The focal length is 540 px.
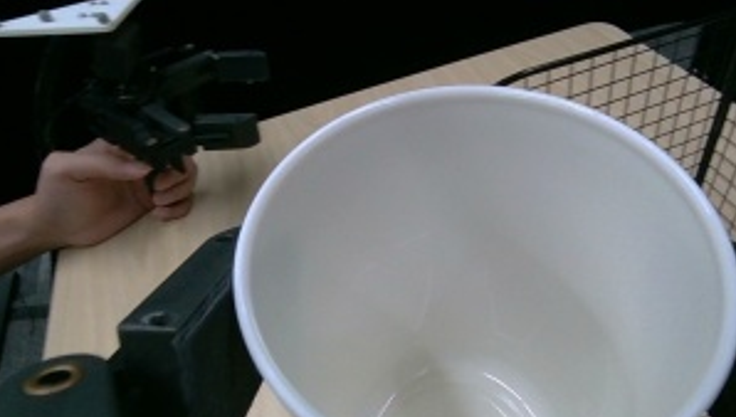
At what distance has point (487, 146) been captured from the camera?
86 mm

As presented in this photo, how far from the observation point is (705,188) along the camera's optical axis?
15.56 inches

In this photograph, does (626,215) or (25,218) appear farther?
(25,218)

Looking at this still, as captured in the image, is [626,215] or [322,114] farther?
[322,114]

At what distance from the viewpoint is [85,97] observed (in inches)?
15.14

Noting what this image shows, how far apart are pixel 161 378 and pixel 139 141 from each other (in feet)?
1.094

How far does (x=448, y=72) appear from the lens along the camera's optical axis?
22.62 inches

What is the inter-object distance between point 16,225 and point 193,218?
0.127 meters

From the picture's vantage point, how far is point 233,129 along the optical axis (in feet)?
1.223

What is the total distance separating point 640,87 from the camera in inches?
19.58

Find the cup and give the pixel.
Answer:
(482,289)

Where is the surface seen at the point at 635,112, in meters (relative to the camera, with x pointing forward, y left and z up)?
(0.466, -0.242, 0.087)

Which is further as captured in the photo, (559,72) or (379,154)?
(559,72)

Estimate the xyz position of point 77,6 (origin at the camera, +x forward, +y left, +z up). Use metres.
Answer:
(0.380, 0.195, 0.137)

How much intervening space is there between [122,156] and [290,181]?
0.376 m

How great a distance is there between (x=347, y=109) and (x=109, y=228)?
242mm

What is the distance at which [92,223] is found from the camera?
451mm

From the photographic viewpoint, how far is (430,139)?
8.7 centimetres
